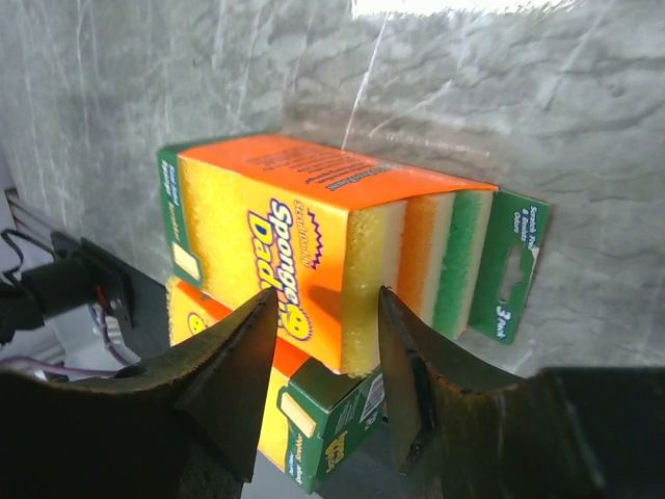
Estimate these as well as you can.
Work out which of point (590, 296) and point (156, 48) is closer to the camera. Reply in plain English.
Going with point (590, 296).
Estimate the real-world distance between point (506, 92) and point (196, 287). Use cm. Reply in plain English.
That's roughly 16.5 centimeters.
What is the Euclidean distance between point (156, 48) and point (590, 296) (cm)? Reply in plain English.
Roughly 29.8 centimeters in a straight line.
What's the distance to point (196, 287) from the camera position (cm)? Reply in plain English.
20.6 centimeters, roughly.
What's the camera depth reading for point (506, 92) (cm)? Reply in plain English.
15.0 centimeters or so.
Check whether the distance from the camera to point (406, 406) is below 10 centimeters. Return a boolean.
true
